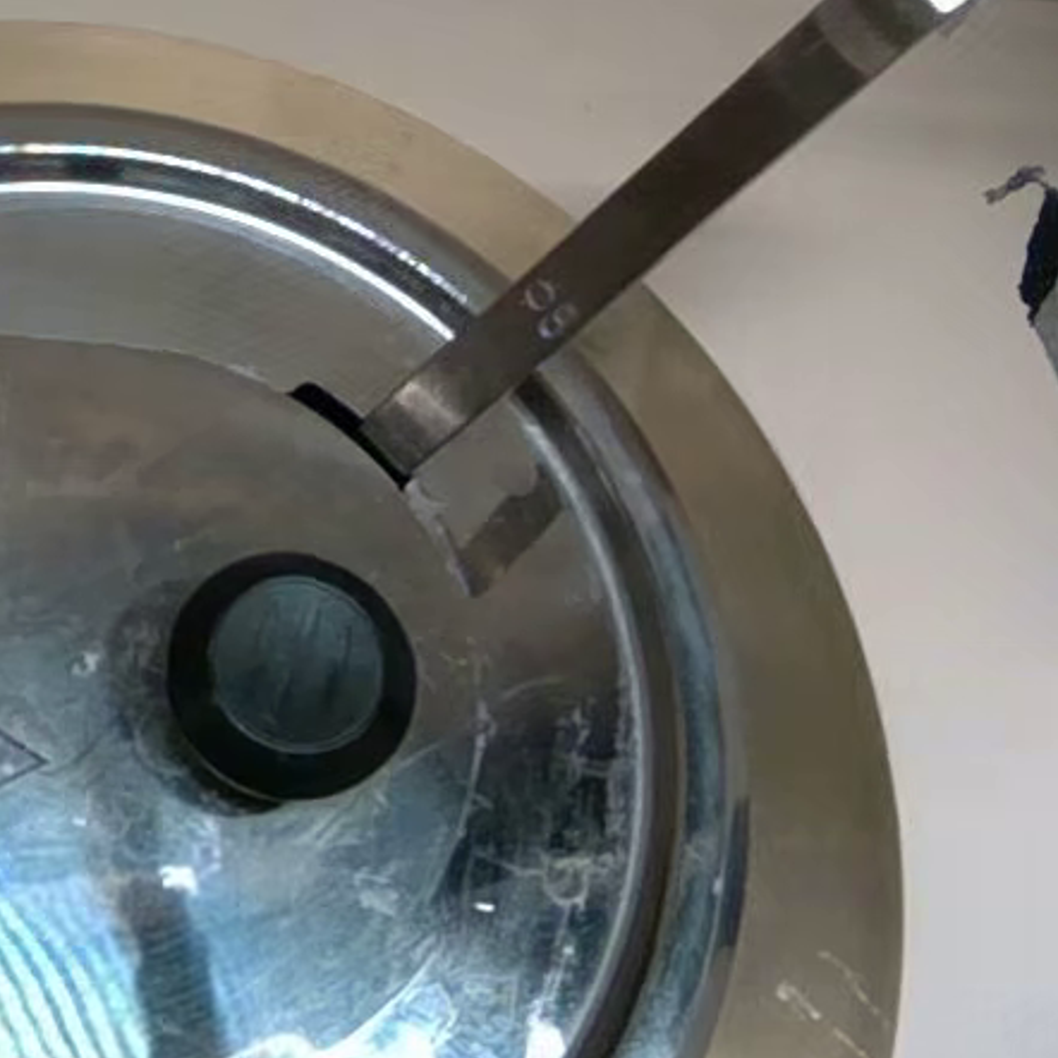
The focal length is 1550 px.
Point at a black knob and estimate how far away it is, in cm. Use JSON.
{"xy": [288, 652], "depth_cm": 26.7}
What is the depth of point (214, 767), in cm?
26.3
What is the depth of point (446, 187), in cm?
33.7
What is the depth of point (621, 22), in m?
0.38
